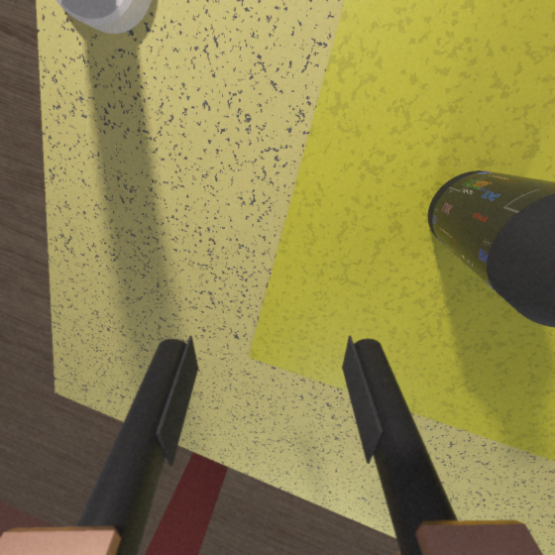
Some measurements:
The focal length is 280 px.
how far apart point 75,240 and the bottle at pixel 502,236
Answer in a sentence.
That's roughly 408 millimeters.
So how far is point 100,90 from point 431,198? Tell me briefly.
About 318 millimeters.
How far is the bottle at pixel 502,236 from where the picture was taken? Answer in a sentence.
I'd say 141 millimeters.
